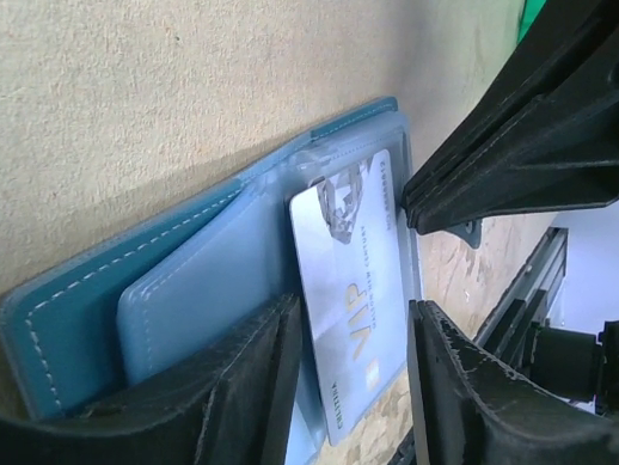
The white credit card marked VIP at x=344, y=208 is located 29 mm from the end effector's fingertips.
